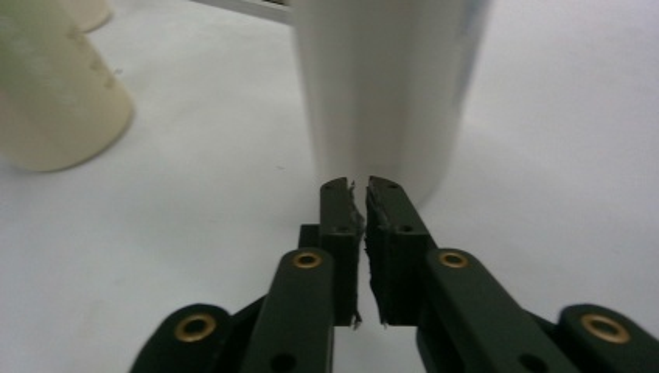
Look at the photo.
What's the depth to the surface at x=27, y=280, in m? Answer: 0.163 meters
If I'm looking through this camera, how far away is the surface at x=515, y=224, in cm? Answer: 15.5 centimeters
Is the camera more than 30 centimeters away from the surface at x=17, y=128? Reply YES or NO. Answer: NO
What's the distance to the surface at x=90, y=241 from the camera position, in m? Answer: 0.172 meters
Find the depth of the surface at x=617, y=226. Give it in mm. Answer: 150 millimeters
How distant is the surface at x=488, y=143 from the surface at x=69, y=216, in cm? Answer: 23.3 centimeters
